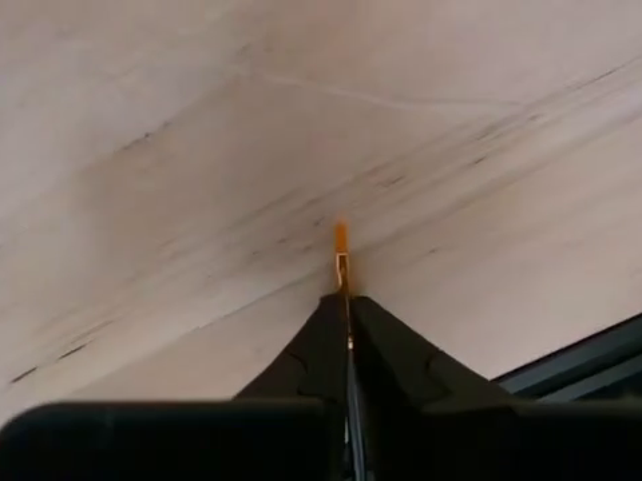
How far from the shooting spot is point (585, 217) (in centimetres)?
10.2

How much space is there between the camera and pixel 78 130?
0.085 meters

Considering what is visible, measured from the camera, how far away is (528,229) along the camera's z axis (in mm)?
102

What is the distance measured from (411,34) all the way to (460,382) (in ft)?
0.209

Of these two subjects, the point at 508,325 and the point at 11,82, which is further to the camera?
the point at 508,325

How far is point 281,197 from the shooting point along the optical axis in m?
0.094

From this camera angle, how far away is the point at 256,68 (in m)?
0.083

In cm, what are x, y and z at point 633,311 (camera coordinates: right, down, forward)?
(8.2, 1.9, 11.5)

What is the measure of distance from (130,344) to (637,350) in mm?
136

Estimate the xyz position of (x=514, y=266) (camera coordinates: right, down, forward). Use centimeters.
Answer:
(4.7, 0.6, 10.6)

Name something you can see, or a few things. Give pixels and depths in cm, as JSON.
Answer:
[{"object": "black frame rail", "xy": [627, 350], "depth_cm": 12.0}]

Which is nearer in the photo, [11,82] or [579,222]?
[11,82]

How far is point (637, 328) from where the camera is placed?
0.382 feet

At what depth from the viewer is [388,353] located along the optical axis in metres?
0.074

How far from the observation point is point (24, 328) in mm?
102

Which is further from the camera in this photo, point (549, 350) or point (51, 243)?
point (549, 350)

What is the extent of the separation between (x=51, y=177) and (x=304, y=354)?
64 mm
